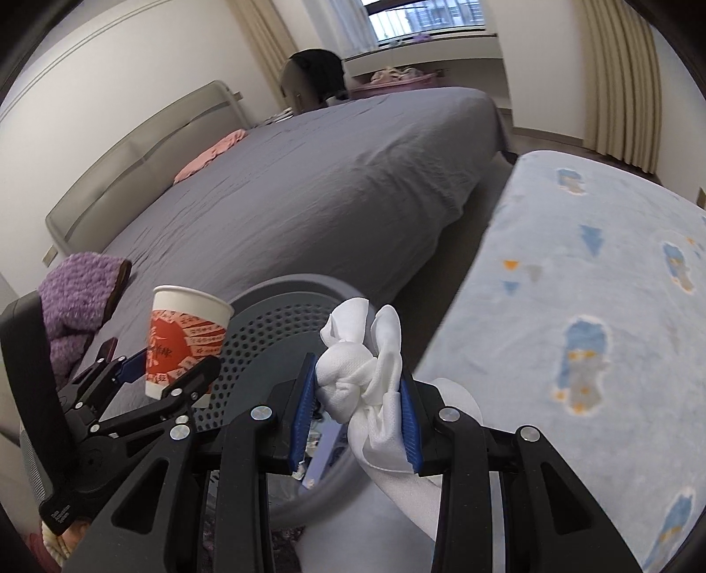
For this image, determine the depth of the crumpled white tissue at <362, 366>. -> About 10.3 cm
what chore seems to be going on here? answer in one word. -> cleaning
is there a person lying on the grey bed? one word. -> no
If I'm looking through this camera, how far away is the spot at <412, 140>? -> About 51.0 cm
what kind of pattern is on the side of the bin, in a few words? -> rows of small round holes
